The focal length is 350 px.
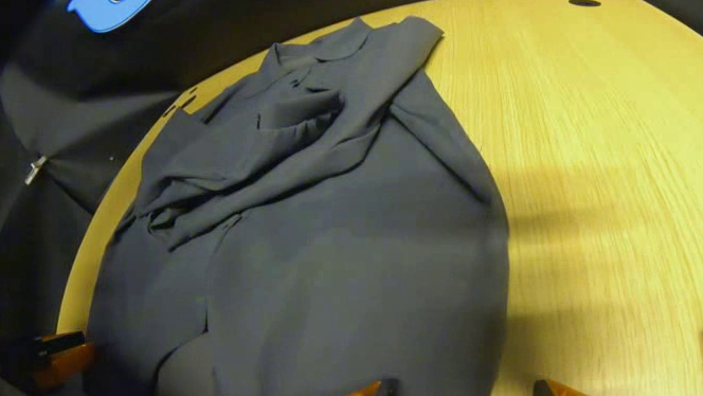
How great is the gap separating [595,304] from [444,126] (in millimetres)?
166

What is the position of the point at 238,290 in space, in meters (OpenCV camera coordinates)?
(-0.086, 0.071, 0.231)

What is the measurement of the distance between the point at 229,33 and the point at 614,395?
0.90 meters

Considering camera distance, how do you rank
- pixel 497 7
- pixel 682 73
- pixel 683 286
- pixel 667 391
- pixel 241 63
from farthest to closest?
1. pixel 241 63
2. pixel 497 7
3. pixel 682 73
4. pixel 683 286
5. pixel 667 391

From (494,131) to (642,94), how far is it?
144 millimetres

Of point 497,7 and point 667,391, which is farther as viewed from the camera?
point 497,7

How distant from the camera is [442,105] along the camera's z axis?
10.24 inches

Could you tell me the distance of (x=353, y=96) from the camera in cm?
30.1

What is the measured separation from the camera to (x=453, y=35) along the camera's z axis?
0.39 meters

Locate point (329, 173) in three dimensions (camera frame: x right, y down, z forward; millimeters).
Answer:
(-18, -22, 269)

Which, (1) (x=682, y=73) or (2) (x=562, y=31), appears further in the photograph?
(2) (x=562, y=31)

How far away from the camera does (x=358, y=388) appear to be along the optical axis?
5.83 inches

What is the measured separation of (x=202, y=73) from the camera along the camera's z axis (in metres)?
0.80

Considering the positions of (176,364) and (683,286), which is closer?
(683,286)

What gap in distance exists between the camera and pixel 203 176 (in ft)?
0.96

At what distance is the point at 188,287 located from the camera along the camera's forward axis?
0.27 meters

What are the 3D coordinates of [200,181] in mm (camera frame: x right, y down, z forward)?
(-142, -21, 295)

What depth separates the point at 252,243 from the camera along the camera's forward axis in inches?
10.17

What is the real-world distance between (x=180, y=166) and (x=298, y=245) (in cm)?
16.8

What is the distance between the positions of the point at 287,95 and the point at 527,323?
1.393 ft

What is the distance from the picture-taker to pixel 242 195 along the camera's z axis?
288mm

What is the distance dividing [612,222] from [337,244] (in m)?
0.17

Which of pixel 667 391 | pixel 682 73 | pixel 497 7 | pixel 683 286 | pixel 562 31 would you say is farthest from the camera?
pixel 497 7
